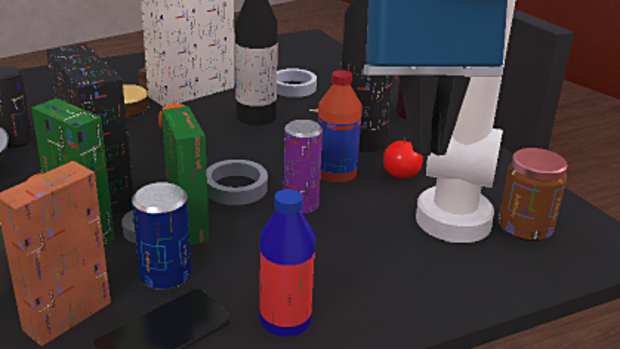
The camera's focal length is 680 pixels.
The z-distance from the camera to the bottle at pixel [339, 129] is 105.2cm.
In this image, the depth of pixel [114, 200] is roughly 98.3cm.
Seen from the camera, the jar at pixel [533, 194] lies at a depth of 94.3cm.
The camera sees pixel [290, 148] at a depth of 96.2cm.
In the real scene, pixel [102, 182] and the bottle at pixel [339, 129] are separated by 36.8cm, point to point.
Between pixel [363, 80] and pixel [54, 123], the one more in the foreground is pixel [54, 123].
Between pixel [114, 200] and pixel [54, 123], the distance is 17.9cm.
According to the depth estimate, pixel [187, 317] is 80.3cm from the camera.
